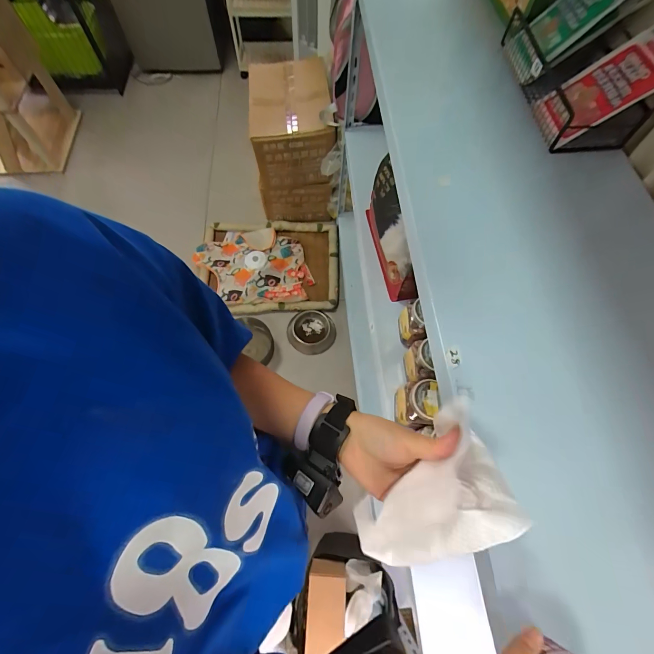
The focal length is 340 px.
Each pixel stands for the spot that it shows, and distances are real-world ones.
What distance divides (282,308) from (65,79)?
1.640 meters

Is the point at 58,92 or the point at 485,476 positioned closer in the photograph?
the point at 485,476

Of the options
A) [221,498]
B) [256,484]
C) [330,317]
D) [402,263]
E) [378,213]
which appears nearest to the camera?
[221,498]

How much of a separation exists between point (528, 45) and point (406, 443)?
2.462 ft

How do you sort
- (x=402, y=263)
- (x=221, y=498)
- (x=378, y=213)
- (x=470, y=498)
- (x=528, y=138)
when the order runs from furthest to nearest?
(x=378, y=213)
(x=402, y=263)
(x=528, y=138)
(x=470, y=498)
(x=221, y=498)

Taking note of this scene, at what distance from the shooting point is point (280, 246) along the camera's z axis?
1461mm

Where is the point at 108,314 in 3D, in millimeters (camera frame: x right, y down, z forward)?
(-113, -6, 175)

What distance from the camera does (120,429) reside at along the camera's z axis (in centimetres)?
16.8

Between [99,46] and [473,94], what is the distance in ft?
5.895

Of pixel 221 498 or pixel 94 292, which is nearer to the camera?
pixel 94 292

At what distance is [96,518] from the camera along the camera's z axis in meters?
0.163

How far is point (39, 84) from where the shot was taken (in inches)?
61.65

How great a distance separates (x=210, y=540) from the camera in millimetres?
211

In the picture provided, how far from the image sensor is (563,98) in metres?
0.565

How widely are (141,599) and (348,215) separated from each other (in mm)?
1413

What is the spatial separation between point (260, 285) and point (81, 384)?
4.216 feet

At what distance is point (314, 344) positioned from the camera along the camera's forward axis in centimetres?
132.9

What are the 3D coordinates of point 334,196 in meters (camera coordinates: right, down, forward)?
(0.033, -0.544, 1.413)

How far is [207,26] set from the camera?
4.981 feet

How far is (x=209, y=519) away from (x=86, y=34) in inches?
87.63

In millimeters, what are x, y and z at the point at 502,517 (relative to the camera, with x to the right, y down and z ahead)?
(126, 137, 243)

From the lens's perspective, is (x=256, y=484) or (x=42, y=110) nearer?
(x=256, y=484)

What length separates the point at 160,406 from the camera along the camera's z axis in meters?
0.183
